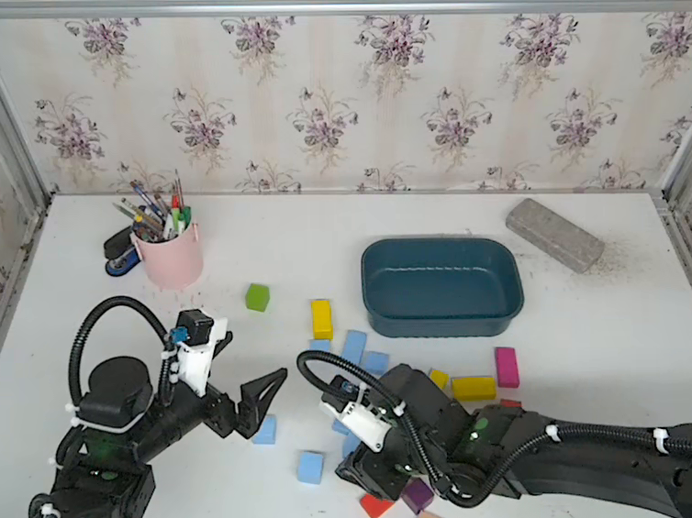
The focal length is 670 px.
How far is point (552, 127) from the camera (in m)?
1.180
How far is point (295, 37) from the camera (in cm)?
103.8
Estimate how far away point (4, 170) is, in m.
1.156
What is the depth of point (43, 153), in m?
1.174
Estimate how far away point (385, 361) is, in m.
1.008
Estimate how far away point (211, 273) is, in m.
1.115
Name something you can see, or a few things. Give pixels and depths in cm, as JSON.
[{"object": "black stapler", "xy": [122, 252], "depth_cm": 109.1}, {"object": "yellow upright block", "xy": [320, 312], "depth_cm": 105.0}, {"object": "pink pen cup", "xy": [175, 263], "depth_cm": 103.3}, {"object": "teal plastic bin", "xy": [413, 286], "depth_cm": 110.0}, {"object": "grey stone brick", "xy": [554, 233], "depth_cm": 113.7}]
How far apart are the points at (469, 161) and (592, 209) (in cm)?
24.3
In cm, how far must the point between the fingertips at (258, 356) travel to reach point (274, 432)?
16.1
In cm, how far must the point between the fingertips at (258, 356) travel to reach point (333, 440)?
19.0
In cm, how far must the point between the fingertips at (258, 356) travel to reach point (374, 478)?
19.9
